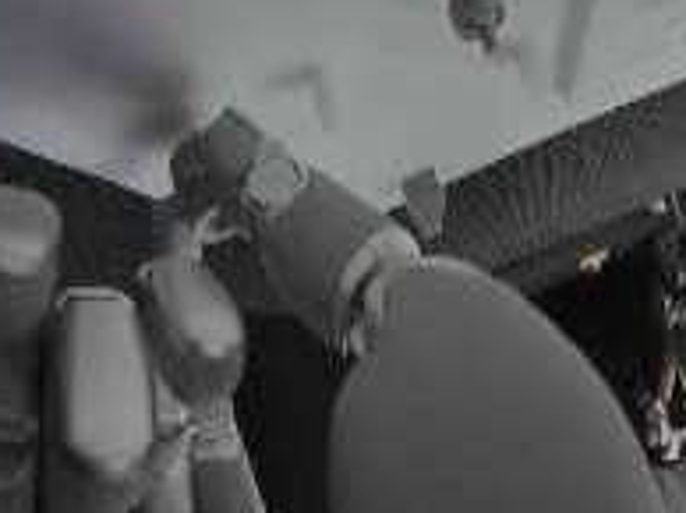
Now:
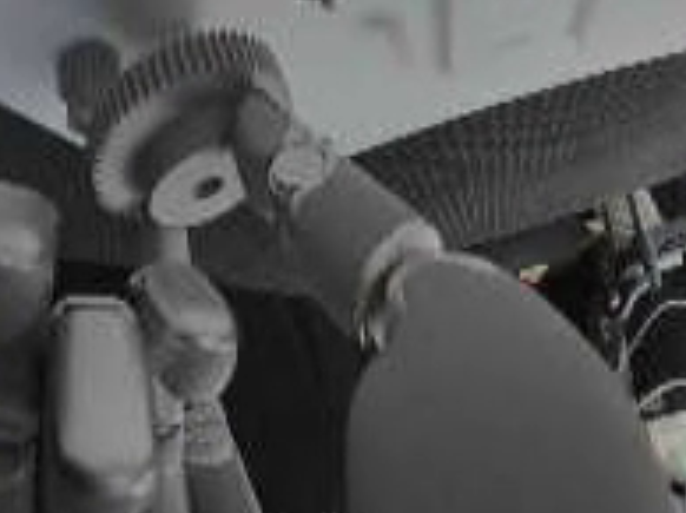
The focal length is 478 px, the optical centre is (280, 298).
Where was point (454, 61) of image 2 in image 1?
[578, 78]
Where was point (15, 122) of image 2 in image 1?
[103, 188]
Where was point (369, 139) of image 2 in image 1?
[474, 164]
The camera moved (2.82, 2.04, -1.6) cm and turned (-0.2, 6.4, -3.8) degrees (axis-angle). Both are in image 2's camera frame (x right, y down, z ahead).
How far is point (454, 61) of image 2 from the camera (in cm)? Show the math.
Match in image 1: (578, 78)
Lens distortion: too large to triangulate
Depth by eye ≈ 19.8 cm
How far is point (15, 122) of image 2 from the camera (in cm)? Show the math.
Match in image 1: (103, 188)
Lens distortion: too large to triangulate
Depth by eye ≈ 17.4 cm
